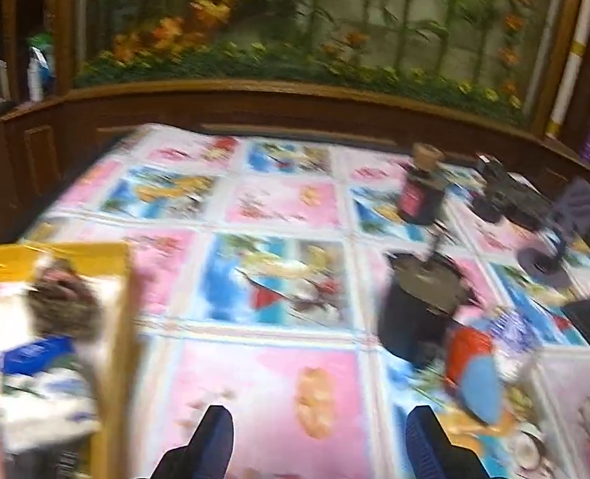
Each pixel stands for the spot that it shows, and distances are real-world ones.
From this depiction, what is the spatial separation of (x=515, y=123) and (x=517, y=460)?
1425 mm

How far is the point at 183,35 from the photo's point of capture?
116.2 cm

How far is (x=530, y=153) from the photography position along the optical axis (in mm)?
1274

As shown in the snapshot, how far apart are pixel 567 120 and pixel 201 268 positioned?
67.11 inches

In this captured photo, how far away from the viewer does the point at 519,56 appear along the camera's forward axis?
1.188 metres

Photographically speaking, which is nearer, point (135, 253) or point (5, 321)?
point (5, 321)

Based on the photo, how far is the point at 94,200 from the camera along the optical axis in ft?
1.367

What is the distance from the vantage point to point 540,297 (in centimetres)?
35.4

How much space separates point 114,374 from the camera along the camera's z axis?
195 mm

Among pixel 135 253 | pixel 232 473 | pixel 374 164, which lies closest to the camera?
pixel 232 473

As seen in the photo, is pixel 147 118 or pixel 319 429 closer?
pixel 319 429

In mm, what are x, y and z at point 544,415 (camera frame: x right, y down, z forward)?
(194, 128, 226)

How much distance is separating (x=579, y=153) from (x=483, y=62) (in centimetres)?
55.4

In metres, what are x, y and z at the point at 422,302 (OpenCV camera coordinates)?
(0.084, 0.040, 0.239)

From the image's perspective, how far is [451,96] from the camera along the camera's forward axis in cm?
127.3

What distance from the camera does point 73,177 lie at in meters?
0.475

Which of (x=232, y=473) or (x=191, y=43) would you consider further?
(x=191, y=43)

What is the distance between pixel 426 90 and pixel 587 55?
2.639ft

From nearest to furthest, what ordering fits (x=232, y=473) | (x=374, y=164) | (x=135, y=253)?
1. (x=232, y=473)
2. (x=135, y=253)
3. (x=374, y=164)

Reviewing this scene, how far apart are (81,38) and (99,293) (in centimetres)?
137.0

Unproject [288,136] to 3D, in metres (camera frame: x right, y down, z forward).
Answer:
(-0.013, -0.189, 0.680)

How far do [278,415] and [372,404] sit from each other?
63 millimetres

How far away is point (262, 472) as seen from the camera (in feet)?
0.612
